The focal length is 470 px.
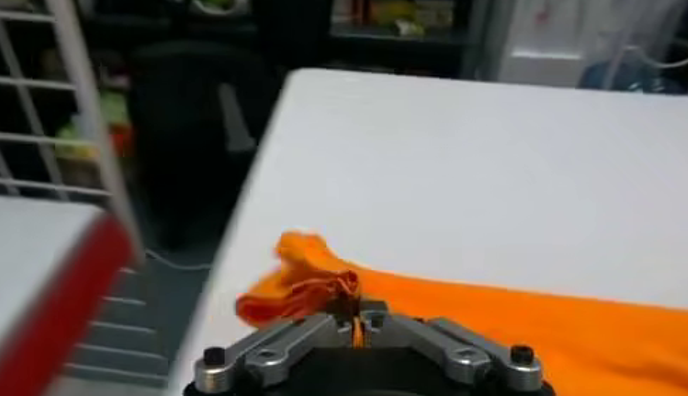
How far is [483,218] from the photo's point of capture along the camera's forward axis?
15.49 inches

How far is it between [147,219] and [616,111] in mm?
1273

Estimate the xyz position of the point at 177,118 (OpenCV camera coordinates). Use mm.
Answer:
(-406, -194, 1114)

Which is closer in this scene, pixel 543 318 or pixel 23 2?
pixel 543 318

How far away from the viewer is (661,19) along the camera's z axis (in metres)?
1.855

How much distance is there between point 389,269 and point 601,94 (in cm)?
42.6

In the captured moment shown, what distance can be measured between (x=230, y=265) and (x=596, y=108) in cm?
47.5

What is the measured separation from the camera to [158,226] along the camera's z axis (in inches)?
52.98

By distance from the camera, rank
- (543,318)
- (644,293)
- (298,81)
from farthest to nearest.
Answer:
1. (298,81)
2. (644,293)
3. (543,318)

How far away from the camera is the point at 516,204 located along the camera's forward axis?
41.1 cm

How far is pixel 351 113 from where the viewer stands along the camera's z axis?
1.724 ft

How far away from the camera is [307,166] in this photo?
442 millimetres

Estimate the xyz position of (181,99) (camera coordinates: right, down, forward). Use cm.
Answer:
(-38.3, -23.1, 107.8)

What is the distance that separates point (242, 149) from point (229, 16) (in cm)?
72.0

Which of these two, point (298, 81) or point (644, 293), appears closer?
point (644, 293)

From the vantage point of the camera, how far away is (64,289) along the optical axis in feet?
1.128

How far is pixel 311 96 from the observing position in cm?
55.2

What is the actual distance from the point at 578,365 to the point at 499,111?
338 mm

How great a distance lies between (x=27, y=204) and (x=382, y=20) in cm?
160.4

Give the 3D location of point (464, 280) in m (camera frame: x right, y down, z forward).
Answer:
(0.087, 0.060, 0.338)

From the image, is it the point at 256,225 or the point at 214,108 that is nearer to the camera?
the point at 256,225

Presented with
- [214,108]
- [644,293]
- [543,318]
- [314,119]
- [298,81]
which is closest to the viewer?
[543,318]

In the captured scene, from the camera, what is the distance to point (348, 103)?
54.3 centimetres
